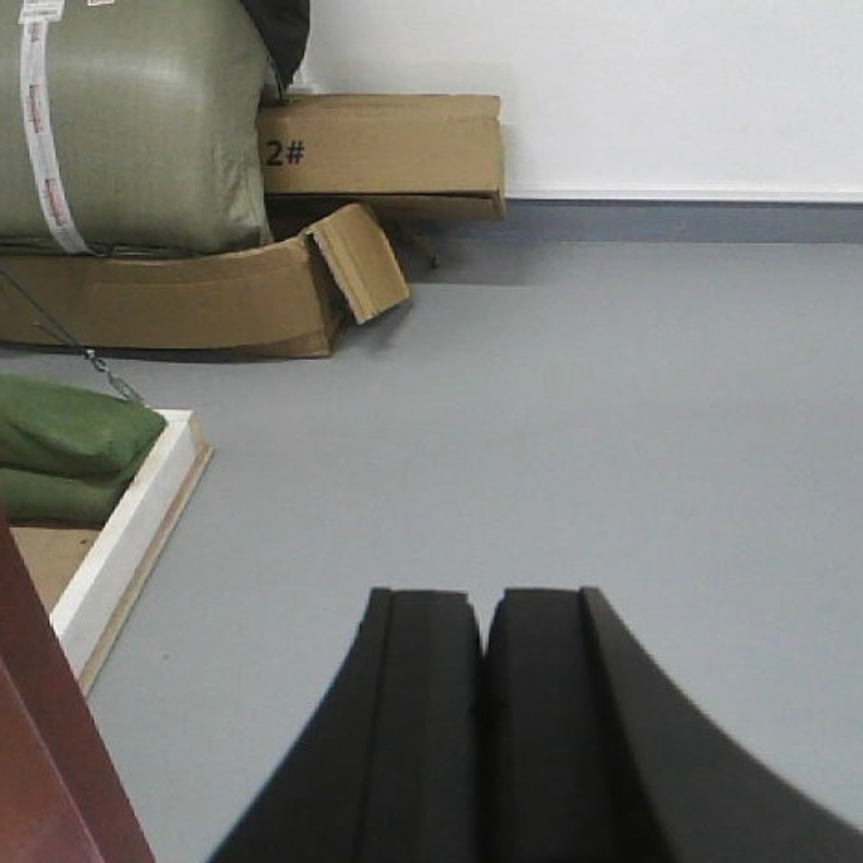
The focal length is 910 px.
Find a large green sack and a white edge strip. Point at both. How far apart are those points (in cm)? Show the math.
Large green sack: at (155, 82), depth ≈ 161.6 cm
White edge strip: at (82, 616), depth ≈ 121.4 cm
Difference in the image plane ≈ 85.7 cm
Depth difference = 161.6 − 121.4 = 40.2 cm
Straight-line distance = √(difference in the image plane² + depth difference²) = √(85.7² + 40.2²) = 94.7 cm
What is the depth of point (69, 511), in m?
1.412
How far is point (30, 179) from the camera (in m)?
1.620
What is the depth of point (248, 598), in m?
1.339
